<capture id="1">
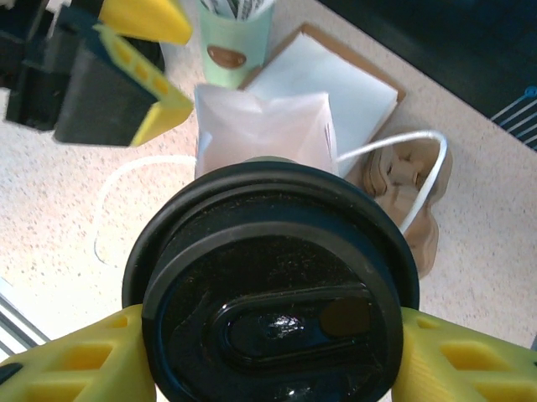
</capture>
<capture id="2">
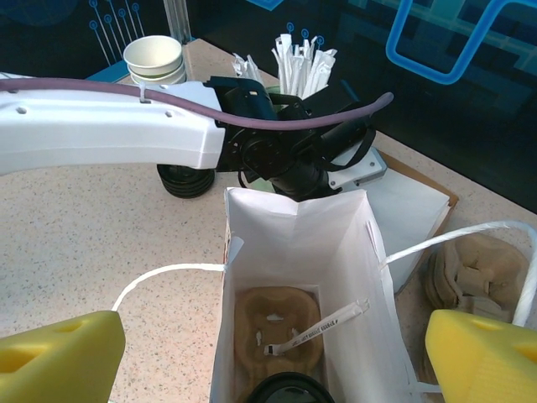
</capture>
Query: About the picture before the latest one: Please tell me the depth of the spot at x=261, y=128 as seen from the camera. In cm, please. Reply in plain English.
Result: The depth is 30.0 cm.
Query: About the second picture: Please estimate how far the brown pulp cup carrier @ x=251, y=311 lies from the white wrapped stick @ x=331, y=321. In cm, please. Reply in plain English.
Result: Somewhere around 15.7 cm.
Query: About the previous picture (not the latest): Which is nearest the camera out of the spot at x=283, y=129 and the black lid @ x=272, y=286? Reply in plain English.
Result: The black lid @ x=272, y=286 is in front.
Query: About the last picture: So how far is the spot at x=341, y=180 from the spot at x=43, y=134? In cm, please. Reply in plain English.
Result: Approximately 31.0 cm.
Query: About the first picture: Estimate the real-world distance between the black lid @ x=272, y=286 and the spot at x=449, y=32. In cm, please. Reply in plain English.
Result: approx 62.2 cm
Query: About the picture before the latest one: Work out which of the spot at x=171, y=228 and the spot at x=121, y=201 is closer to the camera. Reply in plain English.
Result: That would be the spot at x=171, y=228.
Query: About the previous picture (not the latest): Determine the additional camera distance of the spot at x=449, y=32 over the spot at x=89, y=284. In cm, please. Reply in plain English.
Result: Around 8.3 cm, I think.
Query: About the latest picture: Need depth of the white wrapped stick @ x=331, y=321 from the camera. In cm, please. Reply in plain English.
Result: Maybe 30.0 cm.
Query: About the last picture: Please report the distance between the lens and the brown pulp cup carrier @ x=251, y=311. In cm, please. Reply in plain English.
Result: About 43.2 cm.
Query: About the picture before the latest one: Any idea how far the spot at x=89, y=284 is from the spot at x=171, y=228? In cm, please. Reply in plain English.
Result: It's about 43.8 cm.
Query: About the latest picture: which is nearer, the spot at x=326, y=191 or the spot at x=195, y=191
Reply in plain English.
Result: It's the spot at x=326, y=191.
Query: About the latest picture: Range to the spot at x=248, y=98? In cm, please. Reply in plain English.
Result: The spot at x=248, y=98 sits about 28.9 cm away.
